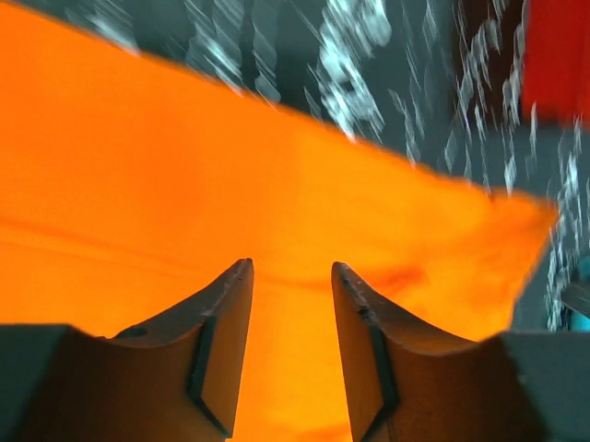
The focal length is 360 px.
nearer the camera, the spot at pixel (348, 146) or the spot at pixel (433, 135):
the spot at pixel (348, 146)
farther one between the spot at pixel (273, 172) and the spot at pixel (512, 118):
the spot at pixel (512, 118)
the spot at pixel (114, 328) camera distance:
23.6 cm
